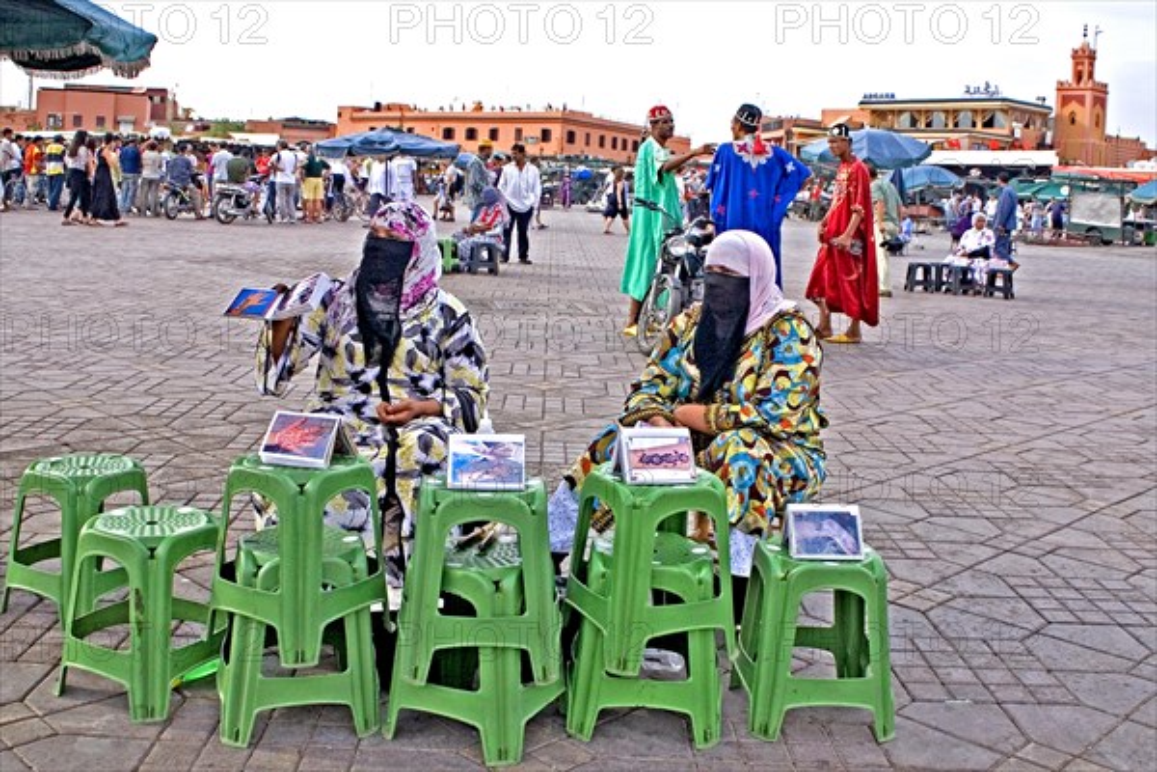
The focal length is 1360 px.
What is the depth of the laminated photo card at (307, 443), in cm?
346.3
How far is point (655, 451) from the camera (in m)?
3.488
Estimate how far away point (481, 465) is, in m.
3.416
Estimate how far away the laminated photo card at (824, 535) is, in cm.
355.5
